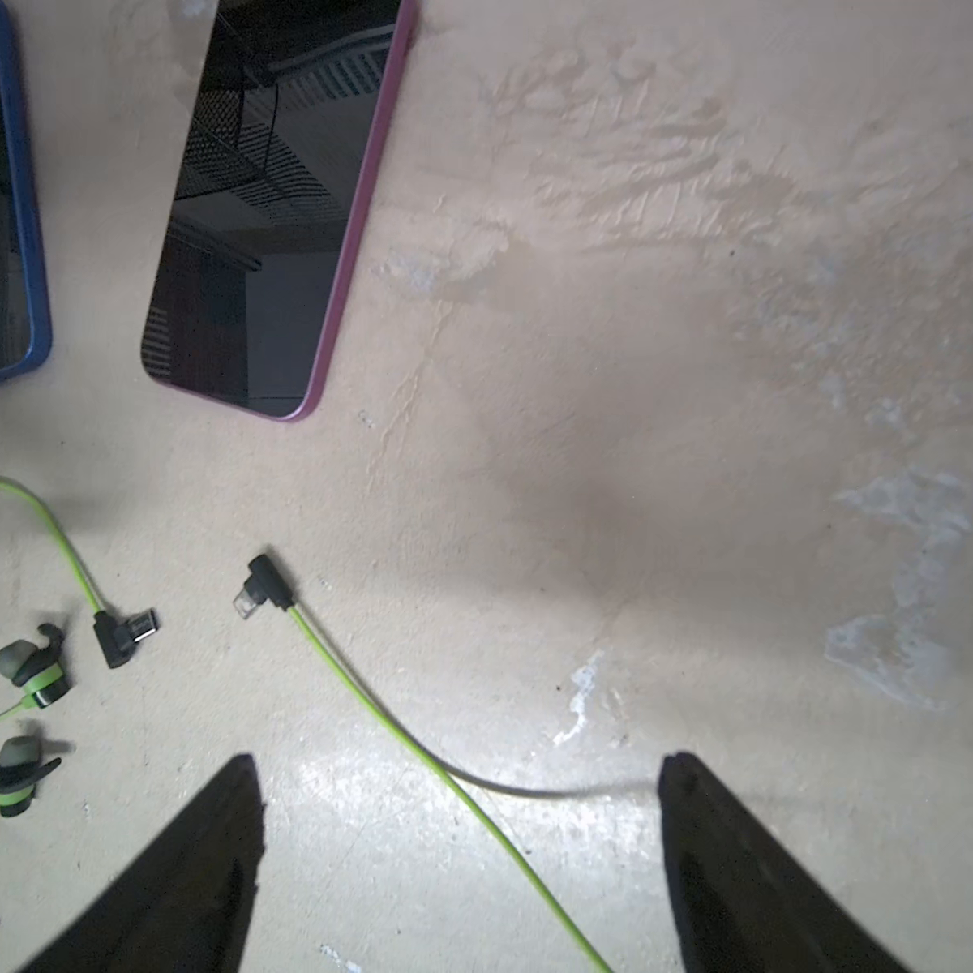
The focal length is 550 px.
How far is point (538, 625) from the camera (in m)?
0.171
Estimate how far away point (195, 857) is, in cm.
7.3
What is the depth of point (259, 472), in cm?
19.6
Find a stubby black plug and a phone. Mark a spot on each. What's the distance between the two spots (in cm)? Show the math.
Stubby black plug: at (117, 633), depth: about 20.3 cm
Phone: at (301, 72), depth: about 19.3 cm
Difference in the image plane: about 20.0 cm
Depth difference = 20.3 - 19.3 = 1.0 cm
Straight-line distance = sqrt(difference in the image plane^2 + depth difference^2) = sqrt(20.0^2 + 1.0^2) = 20.0 cm
